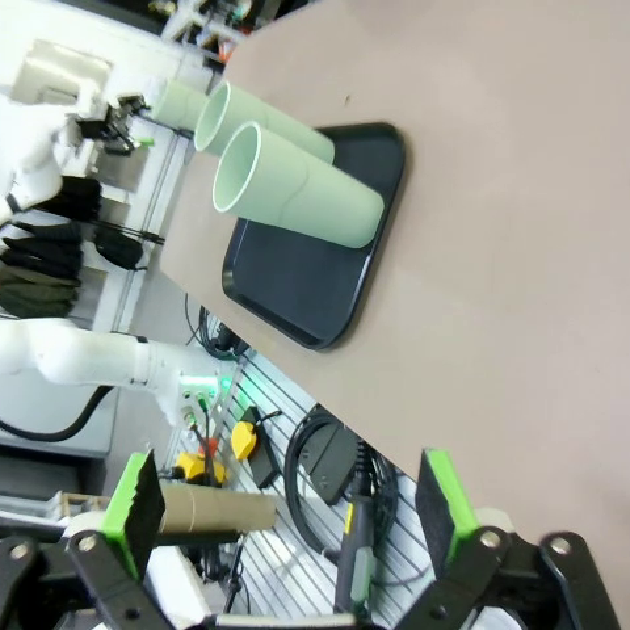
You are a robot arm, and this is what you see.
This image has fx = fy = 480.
> Scanning this photo from bottom to top, which of the cardboard tube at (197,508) or the cup do you reach last?
the cup
> Zoomed in at the bottom of this image and scrolling up, which of the cardboard tube or the cup comes into view first?
the cardboard tube
> If the hand sits mid-frame, which side of it, left or right, has less room to spare because of the cardboard tube?
left
> To push the cardboard tube off the nearer of the photo's left and right edges, which side of it do I poke, right or left?
right
> Switching sharp focus from the cardboard tube to the cup, should the focus distance move farther or nearer?
nearer
> Moving straight from the camera at a steady speed, which of the cup or the cardboard tube would be reached sooner?
the cup
